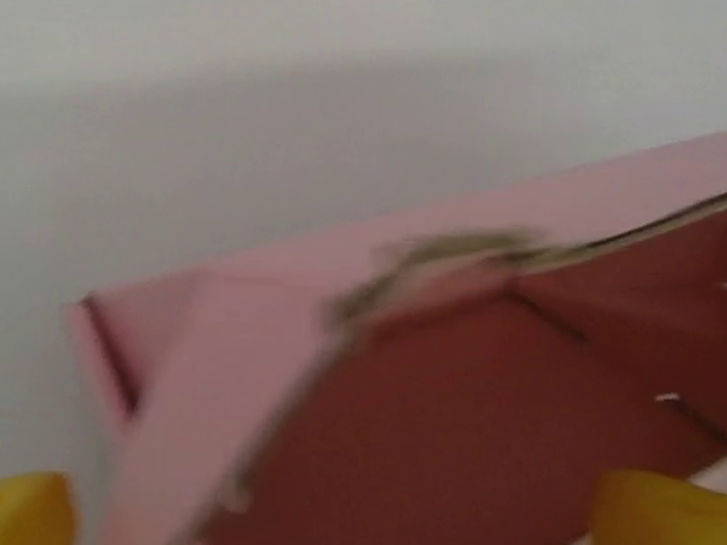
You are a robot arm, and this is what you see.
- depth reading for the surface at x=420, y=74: 28.2 cm
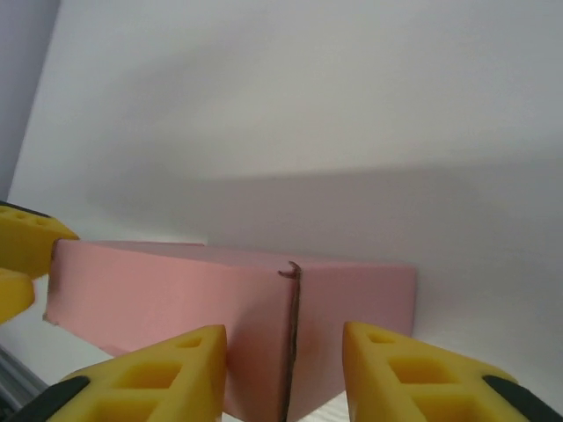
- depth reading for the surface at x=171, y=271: 11.7 cm
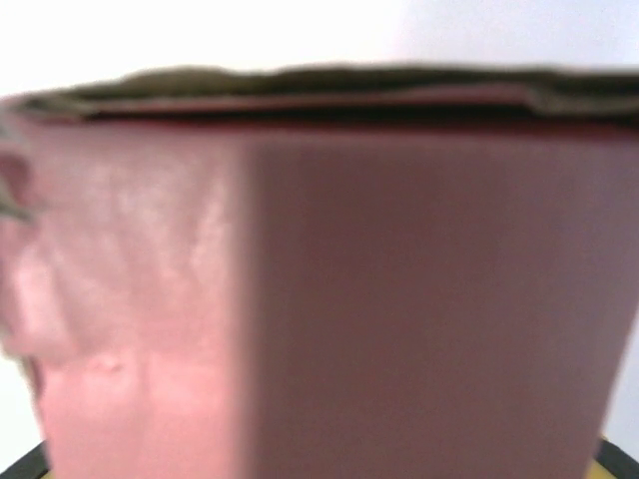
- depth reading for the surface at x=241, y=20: 10.8 cm
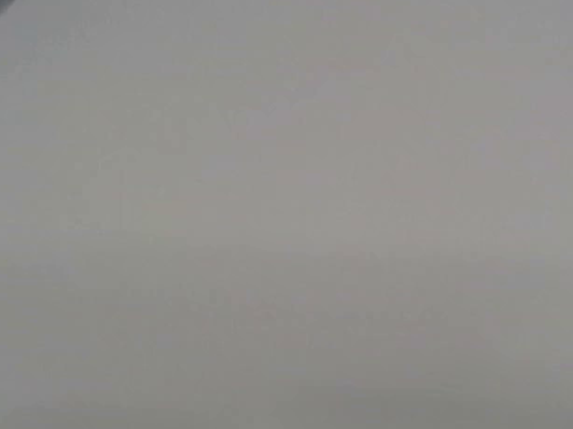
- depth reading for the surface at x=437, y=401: 19.2 cm
